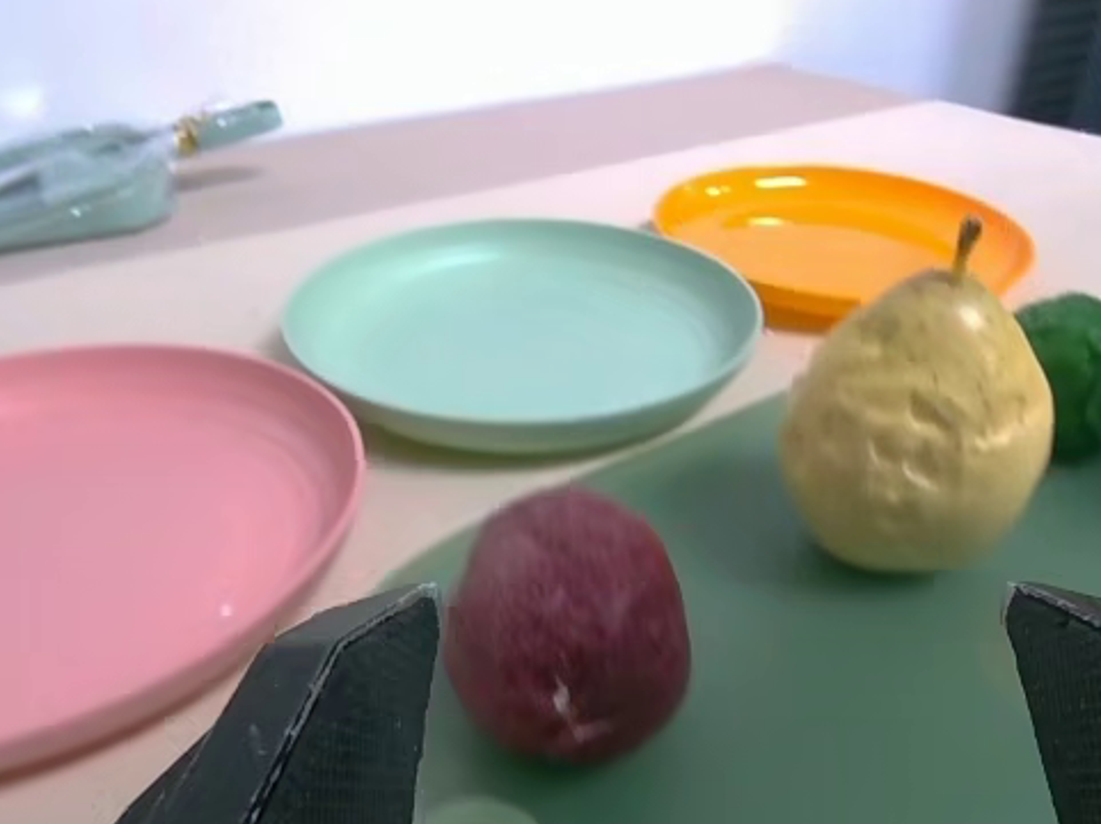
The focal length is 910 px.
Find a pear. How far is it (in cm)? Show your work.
Position in the image: (919, 424)
Endpoints: (809, 523), (1026, 344)
Apparent span = sqrt((1026 - 809)^2 + (523 - 344)^2) = 281 px
True span ≈ 7.3 cm
Depth = focal length * true span / apparent span = 910 * 7.3 / 281 = 23.6 cm
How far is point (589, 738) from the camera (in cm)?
19.4
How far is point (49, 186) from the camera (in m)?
0.493
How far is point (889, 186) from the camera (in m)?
0.544
